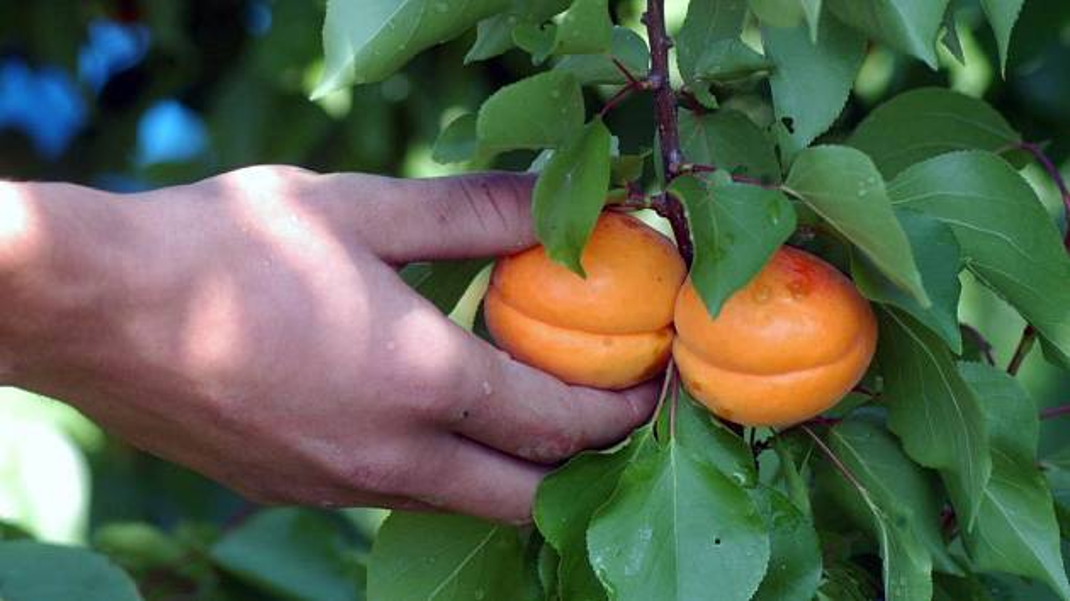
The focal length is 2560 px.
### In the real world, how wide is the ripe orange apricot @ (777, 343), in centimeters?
I'd say 5.0 centimeters.

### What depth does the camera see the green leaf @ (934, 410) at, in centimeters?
About 65.3 centimeters.

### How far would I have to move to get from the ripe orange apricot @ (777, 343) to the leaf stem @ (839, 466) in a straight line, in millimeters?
Somewhere around 65 millimeters.

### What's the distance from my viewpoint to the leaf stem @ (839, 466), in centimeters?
Its depth is about 67.8 centimeters.

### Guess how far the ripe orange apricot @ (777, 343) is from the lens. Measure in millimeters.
Close to 626 millimeters.

